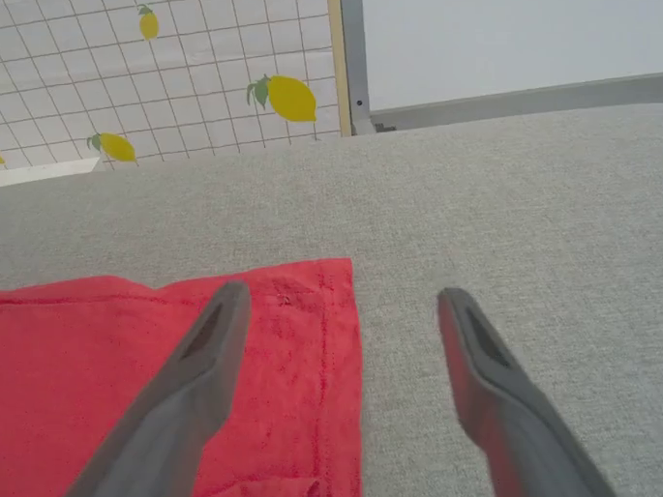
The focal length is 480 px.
camera-to-point (188, 305) distance ... 239 mm
point (273, 2) vs point (191, 449) closest ... Point (191, 449)
point (38, 114) vs point (501, 154) farther ... Point (38, 114)
point (159, 96) camera distance ... 829 mm
